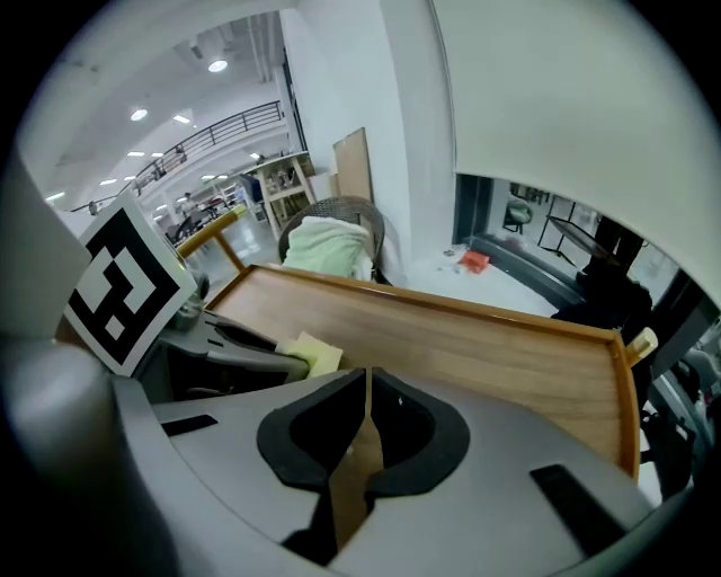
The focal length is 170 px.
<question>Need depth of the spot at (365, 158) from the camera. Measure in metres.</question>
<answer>0.734 metres</answer>
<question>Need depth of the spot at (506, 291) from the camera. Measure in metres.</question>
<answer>0.531 metres</answer>
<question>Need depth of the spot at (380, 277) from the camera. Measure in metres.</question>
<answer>1.223 metres</answer>
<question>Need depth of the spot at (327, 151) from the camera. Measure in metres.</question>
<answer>1.284 metres</answer>
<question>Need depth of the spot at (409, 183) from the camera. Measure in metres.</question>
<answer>0.541 metres</answer>
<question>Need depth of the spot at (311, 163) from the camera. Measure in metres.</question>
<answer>2.064 metres</answer>
